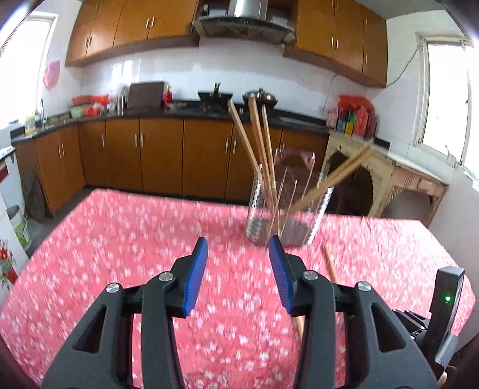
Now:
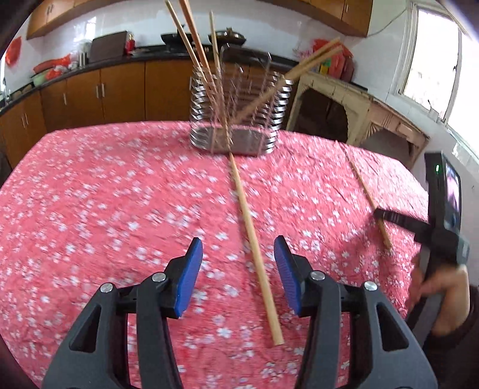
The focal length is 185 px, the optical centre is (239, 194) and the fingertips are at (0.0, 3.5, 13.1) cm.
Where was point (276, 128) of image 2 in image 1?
[317, 220]
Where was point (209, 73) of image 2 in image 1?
[268, 182]
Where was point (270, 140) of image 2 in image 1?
[312, 233]
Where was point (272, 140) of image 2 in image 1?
[313, 232]
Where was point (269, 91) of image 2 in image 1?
[313, 191]
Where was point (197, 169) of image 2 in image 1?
[255, 261]
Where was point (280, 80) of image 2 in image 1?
[323, 184]
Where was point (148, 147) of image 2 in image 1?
[210, 235]
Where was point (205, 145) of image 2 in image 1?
[258, 236]
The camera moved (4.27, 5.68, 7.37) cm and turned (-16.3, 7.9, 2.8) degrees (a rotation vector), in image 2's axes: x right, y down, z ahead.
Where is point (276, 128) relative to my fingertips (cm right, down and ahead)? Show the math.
In image 1: (317, 220)
Lens distortion: too large to triangulate
Depth by eye ≈ 26.9 cm
Right of the camera ≈ 5.8 cm
Down from the camera ≈ -10.1 cm
From the fingertips = (right, down, depth) - fingertips = (5.8, -10.1, 26.9) - (0.0, 3.5, 13.1) = (5.8, -13.6, 13.8) cm
Between the fingers? no
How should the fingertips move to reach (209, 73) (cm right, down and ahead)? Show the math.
In image 1: (268, 182)
Lens distortion: too large to triangulate
Depth by eye ≈ 19.7 cm
Right of the camera ≈ -3.7 cm
Down from the camera ≈ -15.5 cm
From the fingertips = (right, down, depth) - fingertips = (-3.7, -15.5, 19.7) - (0.0, 3.5, 13.1) = (-3.7, -19.0, 6.6) cm
Between the fingers? no
